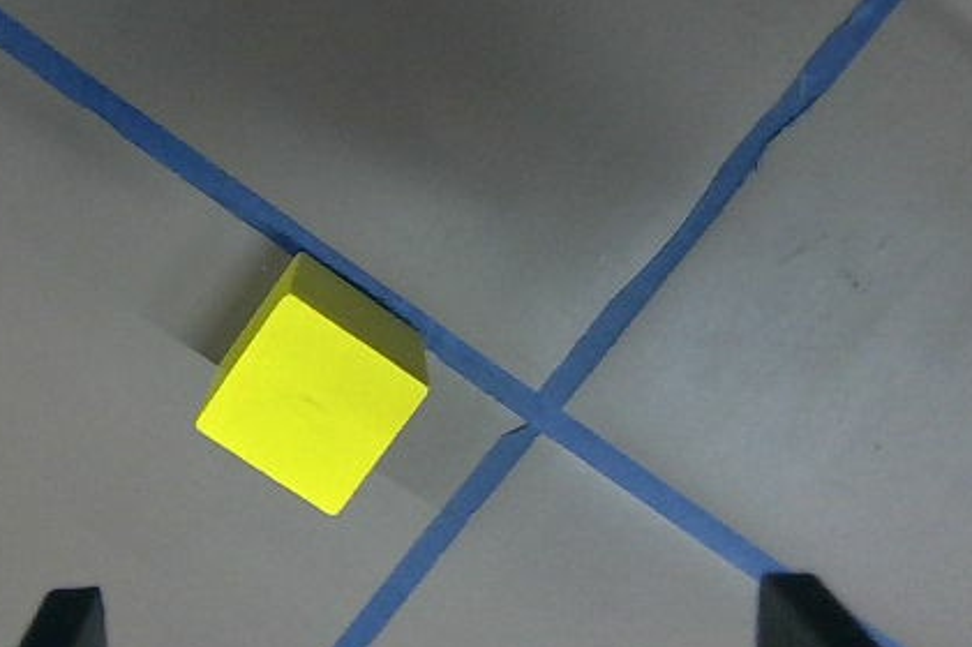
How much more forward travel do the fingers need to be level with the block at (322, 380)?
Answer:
About 0.142 m.
